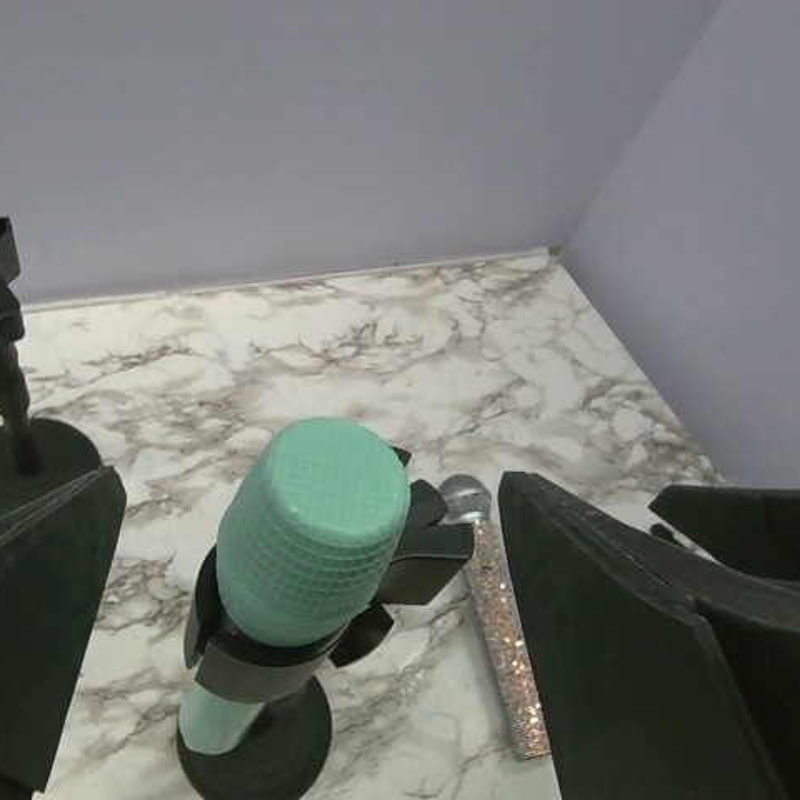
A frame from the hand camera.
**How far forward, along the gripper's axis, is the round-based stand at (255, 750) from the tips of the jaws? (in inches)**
About 0.9 inches, forward only.

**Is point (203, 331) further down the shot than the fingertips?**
No.

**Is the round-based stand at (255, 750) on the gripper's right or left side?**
Left for the round-based stand at (255, 750).

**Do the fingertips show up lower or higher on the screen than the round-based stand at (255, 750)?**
The fingertips are higher in the image.

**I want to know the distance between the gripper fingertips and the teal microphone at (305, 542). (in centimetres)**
Estimated at 1.4 centimetres.

